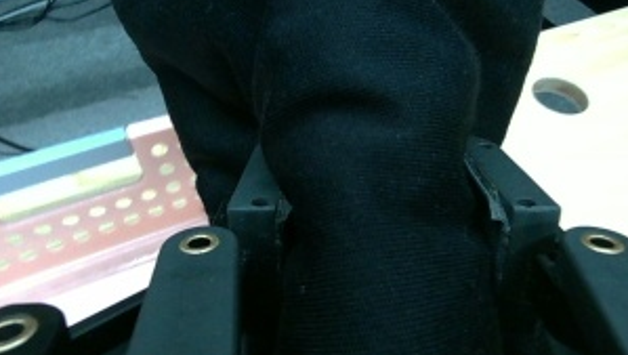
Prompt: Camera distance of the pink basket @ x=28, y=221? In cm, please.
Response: 26.1

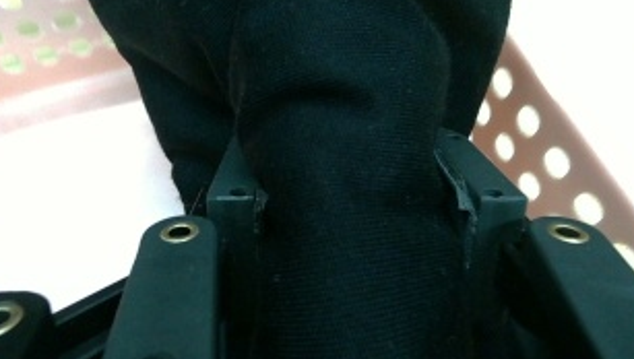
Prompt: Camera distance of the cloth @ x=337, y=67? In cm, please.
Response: 7.9

